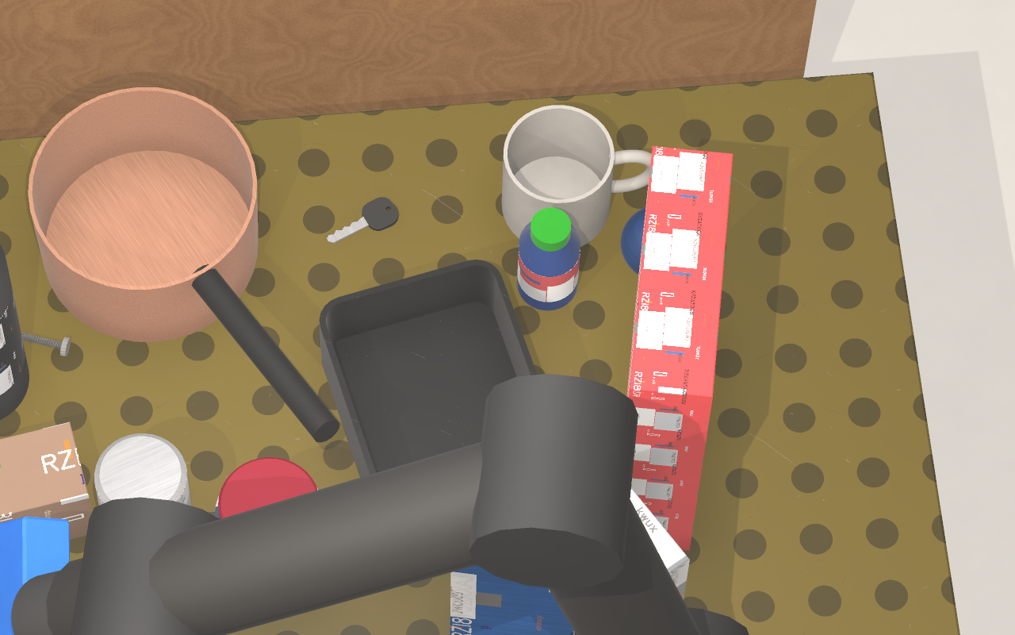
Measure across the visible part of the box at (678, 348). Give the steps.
Actual size ≈ 5.8 cm
Edge pixels: (631, 344), (716, 352)
Size in pixels = √((716 − 631)² + (352 − 344)²) = 85 px
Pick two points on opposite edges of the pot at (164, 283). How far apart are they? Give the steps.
Actual size ≈ 14.6 cm
Edge pixels: (72, 314), (257, 253)
Size in pixels = √((257 − 72)² + (314 − 253)²) = 195 px
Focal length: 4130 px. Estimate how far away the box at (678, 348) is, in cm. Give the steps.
Depth = focal length × actual size / size in pixels = 4130 × 5.8 / 85 = 281.8 cm
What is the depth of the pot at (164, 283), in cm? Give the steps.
Depth = focal length × actual size / size in pixels = 4130 × 14.6 / 195 = 309.2 cm
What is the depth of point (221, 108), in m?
3.658
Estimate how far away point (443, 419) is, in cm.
309.0
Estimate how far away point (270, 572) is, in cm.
261.3
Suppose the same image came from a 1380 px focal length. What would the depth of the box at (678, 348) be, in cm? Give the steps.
Depth = focal length × actual size / size in pixels = 1380 × 5.8 / 85 = 94.2 cm
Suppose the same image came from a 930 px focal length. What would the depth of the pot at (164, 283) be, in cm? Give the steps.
Depth = focal length × actual size / size in pixels = 930 × 14.6 / 195 = 69.6 cm
